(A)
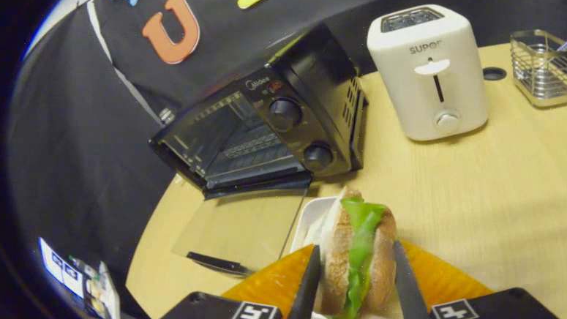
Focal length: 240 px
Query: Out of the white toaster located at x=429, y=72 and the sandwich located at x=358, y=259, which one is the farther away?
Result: the white toaster
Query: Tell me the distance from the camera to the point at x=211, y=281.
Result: 33.9 cm
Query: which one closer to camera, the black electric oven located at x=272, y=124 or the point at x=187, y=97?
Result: the black electric oven located at x=272, y=124
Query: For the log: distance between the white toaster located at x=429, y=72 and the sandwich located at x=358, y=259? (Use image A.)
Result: 20.4 cm
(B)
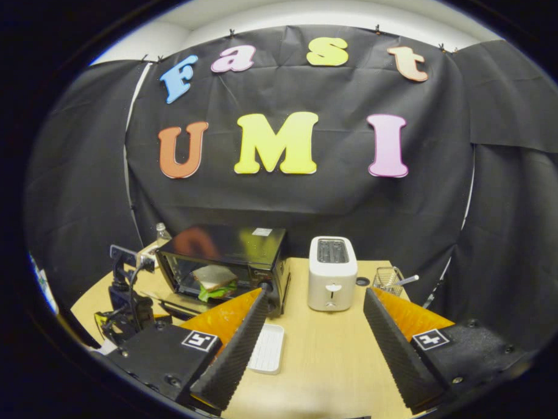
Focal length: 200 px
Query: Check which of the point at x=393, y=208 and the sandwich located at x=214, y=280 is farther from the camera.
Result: the point at x=393, y=208
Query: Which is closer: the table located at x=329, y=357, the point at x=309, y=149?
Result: the table located at x=329, y=357
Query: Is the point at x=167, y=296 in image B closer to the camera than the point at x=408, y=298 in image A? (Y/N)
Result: N
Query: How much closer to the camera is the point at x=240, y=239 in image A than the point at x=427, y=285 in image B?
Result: 37.9 cm
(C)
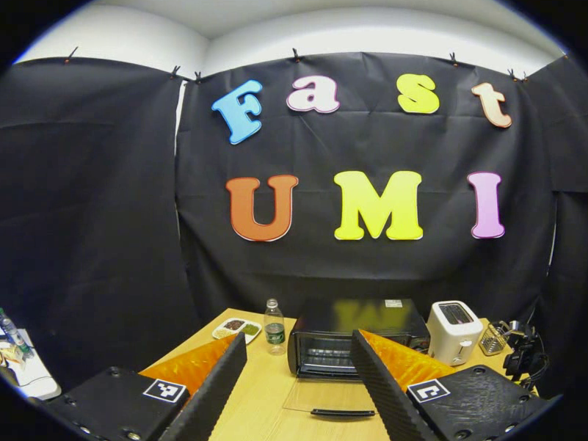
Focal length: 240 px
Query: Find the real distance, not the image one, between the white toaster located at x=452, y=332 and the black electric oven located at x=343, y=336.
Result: 29.0 cm
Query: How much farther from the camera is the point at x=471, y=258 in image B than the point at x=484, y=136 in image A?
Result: 30.2 cm
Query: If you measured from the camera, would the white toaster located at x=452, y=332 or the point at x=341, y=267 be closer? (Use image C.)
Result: the white toaster located at x=452, y=332
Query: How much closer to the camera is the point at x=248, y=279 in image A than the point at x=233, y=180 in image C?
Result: 86.5 cm
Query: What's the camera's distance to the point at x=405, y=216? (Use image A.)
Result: 21.8 cm
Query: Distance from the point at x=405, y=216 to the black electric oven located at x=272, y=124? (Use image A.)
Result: 18.0 cm
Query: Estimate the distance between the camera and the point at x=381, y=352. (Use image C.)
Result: 10.4 cm
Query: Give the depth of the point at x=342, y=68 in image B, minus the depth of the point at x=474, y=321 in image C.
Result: 20.2 cm
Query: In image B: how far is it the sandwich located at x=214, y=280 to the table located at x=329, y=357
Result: 38.7 cm
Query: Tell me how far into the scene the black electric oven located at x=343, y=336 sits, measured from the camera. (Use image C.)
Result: 44.4 cm
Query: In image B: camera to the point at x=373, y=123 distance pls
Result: 66.3 cm
